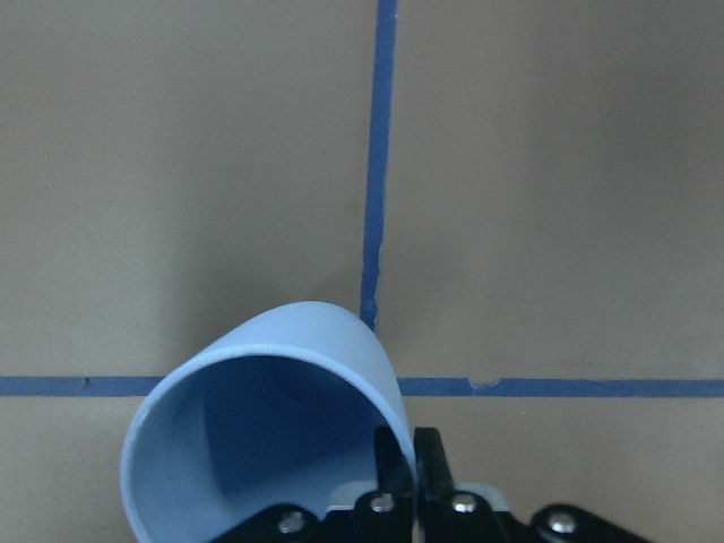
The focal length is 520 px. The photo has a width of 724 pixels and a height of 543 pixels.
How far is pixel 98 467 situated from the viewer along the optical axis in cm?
26.4

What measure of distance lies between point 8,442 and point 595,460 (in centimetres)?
30.4

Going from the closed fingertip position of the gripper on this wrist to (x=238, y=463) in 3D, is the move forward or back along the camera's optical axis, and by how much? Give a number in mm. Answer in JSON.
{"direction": "forward", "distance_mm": 42}

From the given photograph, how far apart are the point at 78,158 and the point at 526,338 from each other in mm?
241

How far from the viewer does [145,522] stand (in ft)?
0.50

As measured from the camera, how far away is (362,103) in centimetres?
26.1

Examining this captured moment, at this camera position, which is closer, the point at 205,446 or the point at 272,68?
the point at 205,446

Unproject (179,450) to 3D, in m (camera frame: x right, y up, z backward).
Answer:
(-0.063, -0.061, -0.179)

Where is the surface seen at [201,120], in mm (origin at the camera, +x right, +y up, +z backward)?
(-79, 75, -255)

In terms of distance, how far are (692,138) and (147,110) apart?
27.8 centimetres

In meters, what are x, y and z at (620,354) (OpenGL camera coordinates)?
(0.137, -0.043, -0.281)

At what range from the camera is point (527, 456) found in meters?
0.28

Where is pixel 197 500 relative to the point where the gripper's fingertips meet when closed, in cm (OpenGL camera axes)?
(-6.9, -1.9, -1.7)

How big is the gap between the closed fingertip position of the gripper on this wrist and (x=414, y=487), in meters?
0.03

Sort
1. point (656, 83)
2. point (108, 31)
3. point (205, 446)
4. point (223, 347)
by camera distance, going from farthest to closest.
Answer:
1. point (656, 83)
2. point (108, 31)
3. point (205, 446)
4. point (223, 347)

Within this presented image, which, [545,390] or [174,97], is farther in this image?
[545,390]

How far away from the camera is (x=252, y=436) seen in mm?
218

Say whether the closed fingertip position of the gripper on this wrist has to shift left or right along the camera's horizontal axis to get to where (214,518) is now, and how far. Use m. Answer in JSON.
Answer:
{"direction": "left", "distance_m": 0.063}

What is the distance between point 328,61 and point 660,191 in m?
0.18

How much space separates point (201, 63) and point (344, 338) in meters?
0.16

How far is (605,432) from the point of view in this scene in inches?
11.17

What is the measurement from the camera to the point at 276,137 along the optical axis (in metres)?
0.26

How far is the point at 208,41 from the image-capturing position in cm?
25.3

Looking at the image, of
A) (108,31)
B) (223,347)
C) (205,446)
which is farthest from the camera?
(108,31)

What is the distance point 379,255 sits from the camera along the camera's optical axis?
26.7 cm

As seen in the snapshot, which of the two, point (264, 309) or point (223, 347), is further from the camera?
point (264, 309)

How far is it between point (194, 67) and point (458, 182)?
141 mm
